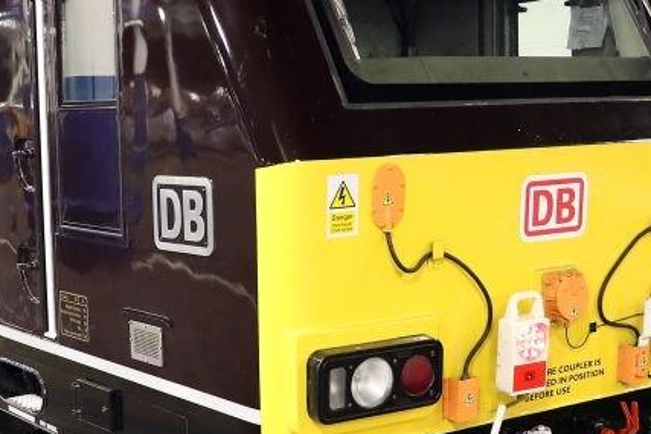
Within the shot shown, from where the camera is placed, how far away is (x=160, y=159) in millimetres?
3440

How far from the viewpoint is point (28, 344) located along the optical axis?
435 centimetres

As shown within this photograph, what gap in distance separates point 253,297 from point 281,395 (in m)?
0.28

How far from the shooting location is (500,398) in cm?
348

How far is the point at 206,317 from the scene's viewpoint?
3309 mm

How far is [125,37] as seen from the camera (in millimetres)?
3559

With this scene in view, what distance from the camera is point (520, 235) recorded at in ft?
11.5

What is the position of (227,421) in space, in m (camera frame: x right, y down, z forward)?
(-0.28, 0.59, 3.28)

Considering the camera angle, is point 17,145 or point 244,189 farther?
point 17,145

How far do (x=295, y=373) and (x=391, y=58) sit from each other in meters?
1.08

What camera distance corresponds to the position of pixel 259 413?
314cm

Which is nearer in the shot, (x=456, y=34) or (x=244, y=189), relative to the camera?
(x=244, y=189)

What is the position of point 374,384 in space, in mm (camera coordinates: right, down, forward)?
(133, 458, 3105)

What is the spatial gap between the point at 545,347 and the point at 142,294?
1.27 meters

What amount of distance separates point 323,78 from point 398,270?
1.91 feet

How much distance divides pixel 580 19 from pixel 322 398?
1.96 metres

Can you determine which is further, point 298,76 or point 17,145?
point 17,145

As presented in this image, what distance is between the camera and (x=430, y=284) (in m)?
3.28

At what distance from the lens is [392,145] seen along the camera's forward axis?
3.22 meters

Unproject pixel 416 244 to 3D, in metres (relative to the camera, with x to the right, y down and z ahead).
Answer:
(0.26, 0.08, 3.23)

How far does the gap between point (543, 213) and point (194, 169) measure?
109 centimetres
